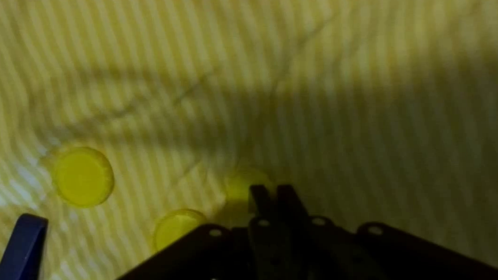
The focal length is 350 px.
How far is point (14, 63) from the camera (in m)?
0.176
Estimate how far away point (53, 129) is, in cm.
17.8
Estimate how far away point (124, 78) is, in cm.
16.7
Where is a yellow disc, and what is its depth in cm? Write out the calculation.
Position in the image: (83, 174)
Opposite edges: (71, 148), (95, 205)
Size in pixels = sqrt((95 - 71)**2 + (205 - 148)**2) = 62 px
True size ~ 3.2 cm
Distance from the camera = focal length * true size / size in pixels = 350 * 3.2 / 62 = 18.1 cm
